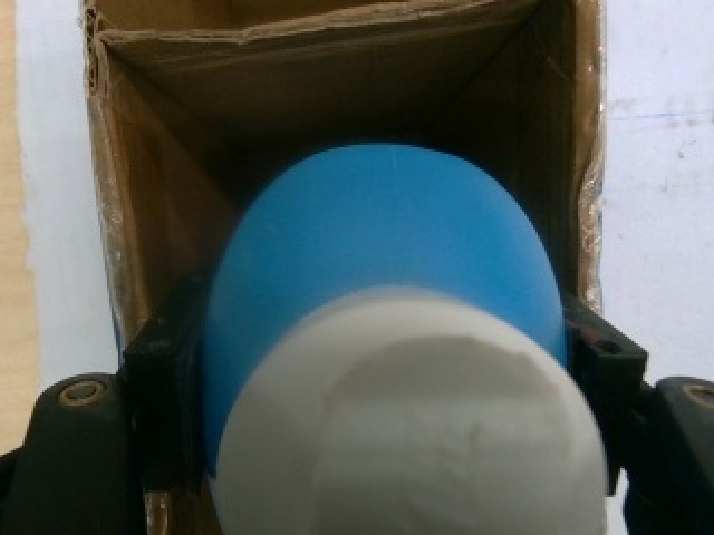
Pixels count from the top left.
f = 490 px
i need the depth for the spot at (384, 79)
141 mm
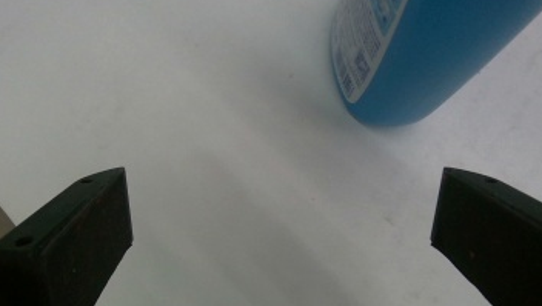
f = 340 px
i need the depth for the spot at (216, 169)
178 mm
